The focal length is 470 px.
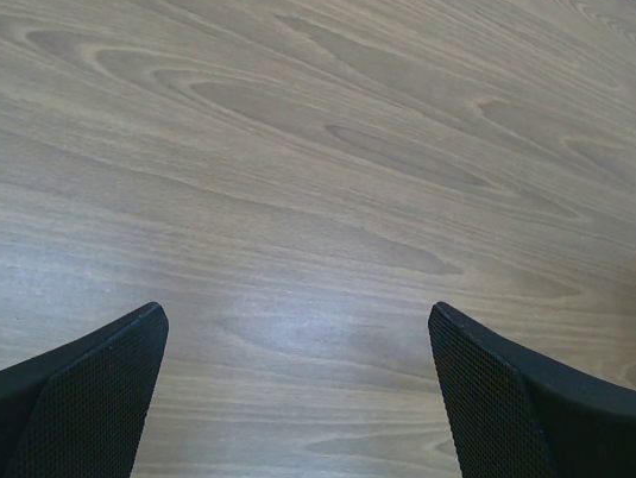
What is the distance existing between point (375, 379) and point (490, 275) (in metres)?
0.135

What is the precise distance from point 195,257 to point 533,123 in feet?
1.101

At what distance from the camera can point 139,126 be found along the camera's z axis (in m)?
0.279

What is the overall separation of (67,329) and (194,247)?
0.081 metres

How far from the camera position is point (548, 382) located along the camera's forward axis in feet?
0.272

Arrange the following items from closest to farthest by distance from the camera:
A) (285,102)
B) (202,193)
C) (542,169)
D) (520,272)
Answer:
(202,193), (285,102), (520,272), (542,169)

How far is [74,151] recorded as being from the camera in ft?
0.856

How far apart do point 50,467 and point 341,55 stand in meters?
0.333

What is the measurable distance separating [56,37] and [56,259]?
131 mm

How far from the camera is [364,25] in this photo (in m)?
0.371

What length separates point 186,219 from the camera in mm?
279

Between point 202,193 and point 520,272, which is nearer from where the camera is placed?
point 202,193

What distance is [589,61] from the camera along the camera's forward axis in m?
0.493

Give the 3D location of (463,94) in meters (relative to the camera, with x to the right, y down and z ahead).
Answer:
(0.124, -0.123, 0.401)

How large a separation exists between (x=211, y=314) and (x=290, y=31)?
21.0cm

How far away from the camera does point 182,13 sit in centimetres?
30.7

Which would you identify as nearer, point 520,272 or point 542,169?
point 520,272

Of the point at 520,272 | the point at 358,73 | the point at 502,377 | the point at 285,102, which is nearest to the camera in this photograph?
the point at 502,377

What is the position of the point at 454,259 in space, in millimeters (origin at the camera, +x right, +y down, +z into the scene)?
(105, 16, 359)

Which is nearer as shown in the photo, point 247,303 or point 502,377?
point 502,377

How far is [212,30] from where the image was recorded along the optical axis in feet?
1.029

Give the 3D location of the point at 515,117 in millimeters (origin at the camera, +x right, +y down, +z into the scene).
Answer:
(179, -110, 425)

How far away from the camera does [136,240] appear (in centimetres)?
26.4
